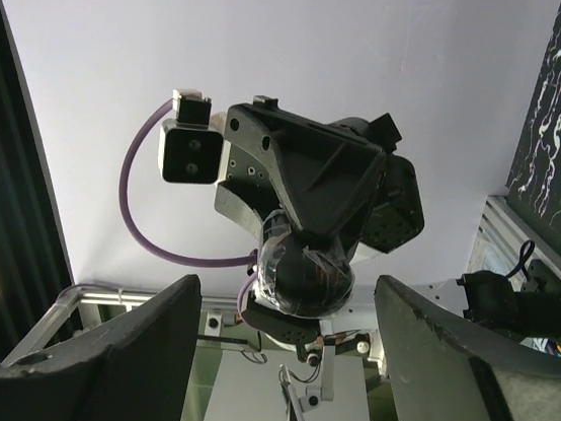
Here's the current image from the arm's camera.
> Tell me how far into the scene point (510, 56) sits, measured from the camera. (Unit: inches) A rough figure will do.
26 in
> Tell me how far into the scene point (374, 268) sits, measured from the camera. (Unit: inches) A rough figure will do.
35 in
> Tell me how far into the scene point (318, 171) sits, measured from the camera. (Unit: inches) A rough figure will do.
9 in
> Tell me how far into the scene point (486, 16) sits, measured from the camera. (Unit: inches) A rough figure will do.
25 in
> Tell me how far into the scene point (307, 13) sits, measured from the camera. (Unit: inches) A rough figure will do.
26 in
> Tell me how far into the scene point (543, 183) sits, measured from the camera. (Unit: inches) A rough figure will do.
24 in
